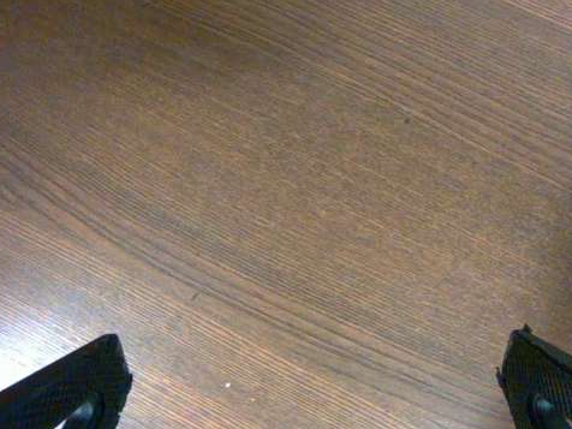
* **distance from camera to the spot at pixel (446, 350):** 235 millimeters
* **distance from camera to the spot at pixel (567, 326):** 227 millimeters
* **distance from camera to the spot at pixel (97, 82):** 285 millimeters
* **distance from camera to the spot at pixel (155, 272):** 263 millimeters
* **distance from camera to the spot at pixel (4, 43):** 298 millimeters
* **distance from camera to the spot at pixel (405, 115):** 256 millimeters
